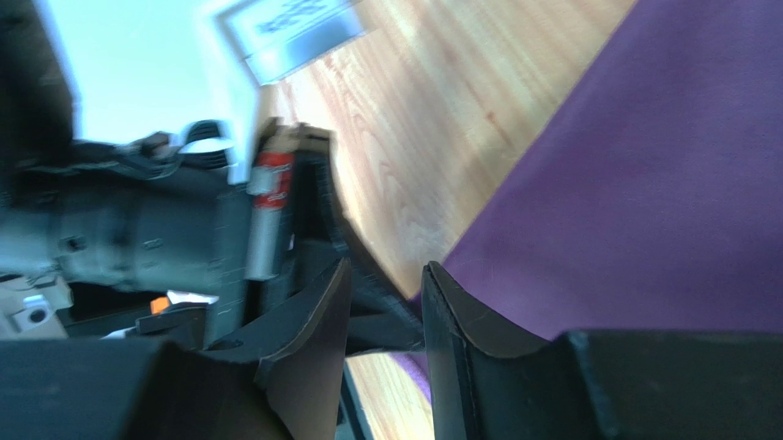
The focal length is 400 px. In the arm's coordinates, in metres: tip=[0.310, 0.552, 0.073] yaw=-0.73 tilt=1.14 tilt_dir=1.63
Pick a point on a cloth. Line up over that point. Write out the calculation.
Cloth: at (624, 237)
Where the gripper would land: (483, 244)
Gap right in the picture ≈ 0.060 m
Gap up in the picture ≈ 0.015 m
Picture right, in the arm's axes = (cos(yaw), sin(yaw)) = (cos(-0.73), sin(-0.73)) = (0.745, -0.667)
Picture up, in the arm's axes = (-sin(yaw), cos(yaw)) = (0.667, 0.745)
Move = gap right × picture right + gap up × picture up = 0.060 × (0.745, -0.667) + 0.015 × (0.667, 0.745) = (0.055, -0.029) m
Target = tip + move = (0.310, 0.552) + (0.055, -0.029) = (0.365, 0.523) m
Length of the move = √(0.055² + (-0.029)²) = 0.062 m
Lined up already (within 0.02 m)? 0.062 ≥ 0.02, so no
